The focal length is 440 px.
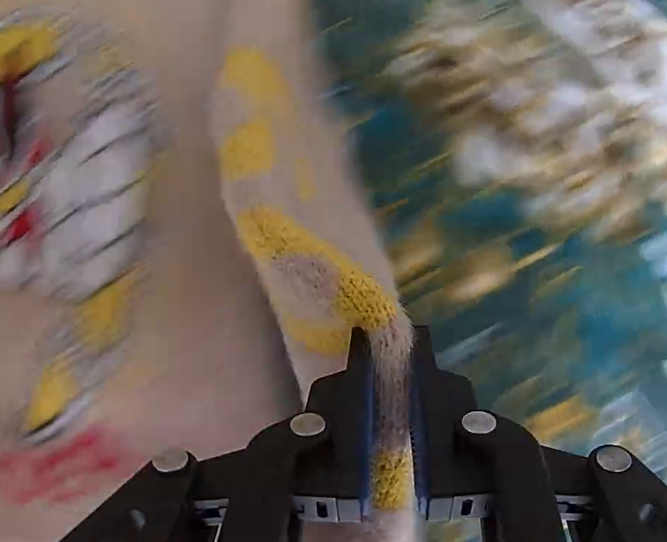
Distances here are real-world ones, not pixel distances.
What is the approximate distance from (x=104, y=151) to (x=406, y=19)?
255 millimetres

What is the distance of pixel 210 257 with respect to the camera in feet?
0.691

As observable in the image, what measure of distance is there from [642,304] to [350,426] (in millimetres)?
259

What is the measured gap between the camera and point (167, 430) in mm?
177

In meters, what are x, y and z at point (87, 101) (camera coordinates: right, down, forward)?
(-0.158, -0.100, 0.230)

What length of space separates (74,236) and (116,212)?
1.09 inches

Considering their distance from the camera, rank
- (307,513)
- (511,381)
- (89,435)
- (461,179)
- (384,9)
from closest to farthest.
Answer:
(307,513) < (89,435) < (511,381) < (461,179) < (384,9)

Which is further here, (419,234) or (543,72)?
(543,72)

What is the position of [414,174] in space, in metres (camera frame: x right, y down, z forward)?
(0.049, -0.058, 0.260)

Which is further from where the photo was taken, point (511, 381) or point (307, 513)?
point (511, 381)

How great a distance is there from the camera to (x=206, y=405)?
183 mm

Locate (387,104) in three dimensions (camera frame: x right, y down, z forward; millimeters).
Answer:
(35, -112, 278)

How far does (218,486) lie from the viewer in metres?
0.071

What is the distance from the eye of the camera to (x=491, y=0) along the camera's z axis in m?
0.345

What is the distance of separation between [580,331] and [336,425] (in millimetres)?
208

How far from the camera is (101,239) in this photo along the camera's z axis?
21.0cm

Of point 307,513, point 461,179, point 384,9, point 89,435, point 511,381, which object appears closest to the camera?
point 307,513

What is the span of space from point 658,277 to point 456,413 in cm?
26.7

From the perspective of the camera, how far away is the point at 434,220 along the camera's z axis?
249mm

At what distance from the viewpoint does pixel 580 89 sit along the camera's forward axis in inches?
12.34

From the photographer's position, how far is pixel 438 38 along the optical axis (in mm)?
311

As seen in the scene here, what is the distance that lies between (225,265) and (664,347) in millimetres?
280

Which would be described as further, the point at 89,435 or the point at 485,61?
the point at 485,61
